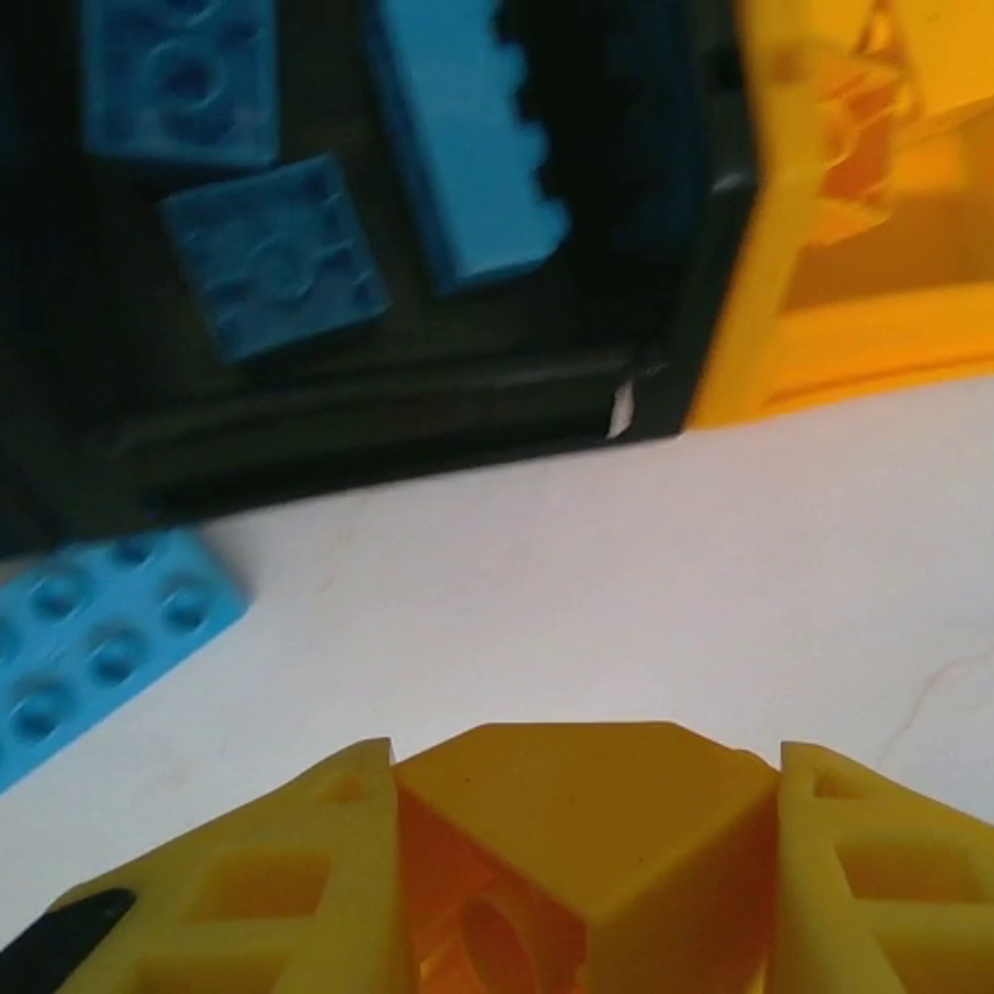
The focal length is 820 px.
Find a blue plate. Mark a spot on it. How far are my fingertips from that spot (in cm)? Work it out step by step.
Where the fingertips would meet: pixel (592, 798), depth ~ 9.4 cm
Blue plate: pixel (61, 653), depth ~ 15.3 cm
Ahead = object depth - fingertip depth = 15.3 - 9.4 = 5.9 cm
Right of the fingertips ~ -10.0 cm
Down from the fingertips ~ -0.5 cm
Total distance = sqrt(ahead**2 + right**2 + down**2) = sqrt(5.9**2 + (-10.0)**2 + (-0.5)**2) = 11.6 cm
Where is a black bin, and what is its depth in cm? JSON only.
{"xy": [332, 425], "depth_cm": 14.4}
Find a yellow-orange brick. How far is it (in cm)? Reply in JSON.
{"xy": [589, 819], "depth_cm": 7.7}
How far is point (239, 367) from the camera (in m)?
0.156
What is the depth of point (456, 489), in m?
0.193
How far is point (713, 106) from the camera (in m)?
0.123
